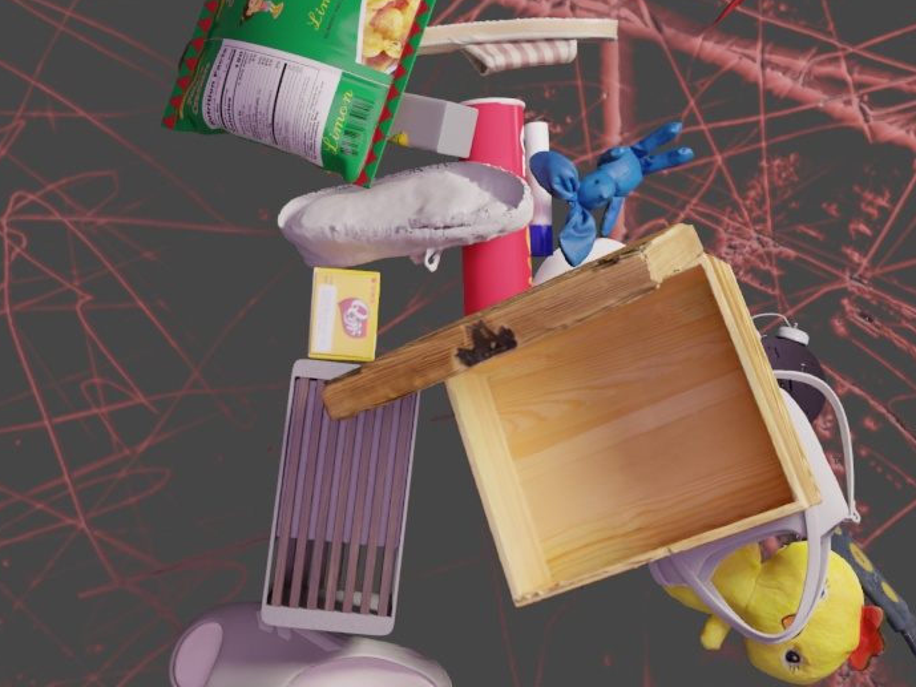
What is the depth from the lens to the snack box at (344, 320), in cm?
114.7
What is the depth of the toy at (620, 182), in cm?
119.9
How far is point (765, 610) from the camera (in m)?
1.111
